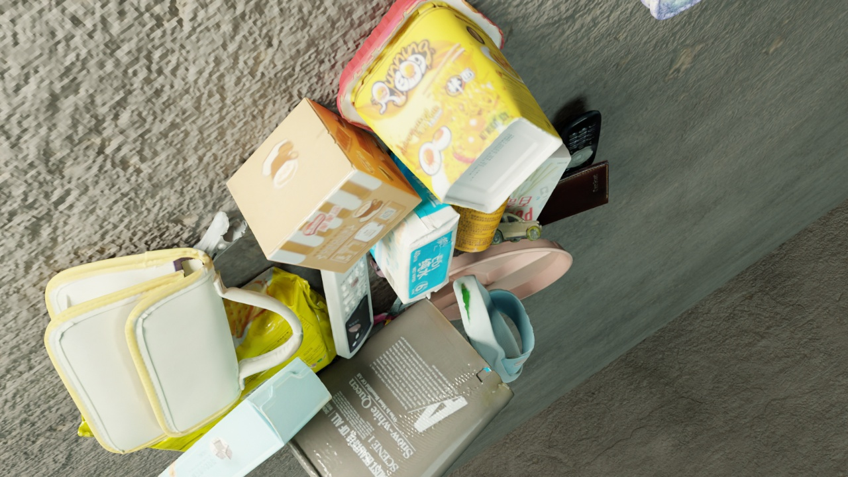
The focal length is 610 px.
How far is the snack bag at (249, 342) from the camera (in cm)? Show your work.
Edge pixels: (88, 437), (305, 279)
True size ≈ 27.4 cm
Size in pixels = √((305 − 88)² + (437 − 279)²) = 268 px
Depth = focal length × true size / size in pixels = 610 × 27.4 / 268 = 62.4 cm
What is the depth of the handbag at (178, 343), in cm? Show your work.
Edge pixels: (45, 338), (303, 338)
True size ≈ 20.5 cm
Size in pixels = 303 − 45 = 258 px
Depth = focal length × true size / size in pixels = 610 × 20.5 / 258 = 48.5 cm
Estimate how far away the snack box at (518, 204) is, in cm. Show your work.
Edge pixels: (458, 225), (569, 161)
True size ≈ 14.5 cm
Size in pixels = √((569 − 458)² + (225 − 161)²) = 128 px
Depth = focal length × true size / size in pixels = 610 × 14.5 / 128 = 69.1 cm
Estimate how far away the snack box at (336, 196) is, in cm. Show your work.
Edge pixels: (260, 246), (374, 138)
True size ≈ 12.0 cm
Size in pixels = √((374 − 260)² + (246 − 138)²) = 157 px
Depth = focal length × true size / size in pixels = 610 × 12.0 / 157 = 46.6 cm
